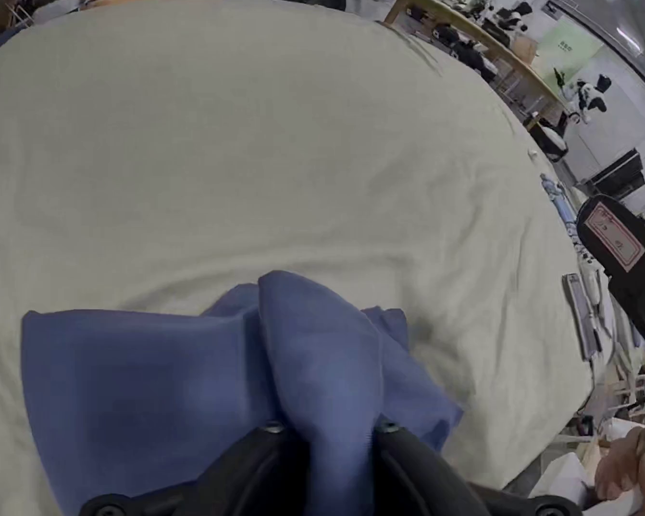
1. Is the surface at (316,91) more remote from the camera than the surface at (412,343)? Yes or no?
yes
2. How far away from the viewer does the surface at (549,391) sit (centimetres)?
25.2 centimetres
3. Give the 3D distance separating the surface at (316,91) and the surface at (327,54). (in centimetres)
15.7 centimetres
4. what depth is the surface at (456,171) at
(in centimetres)
35.4 centimetres
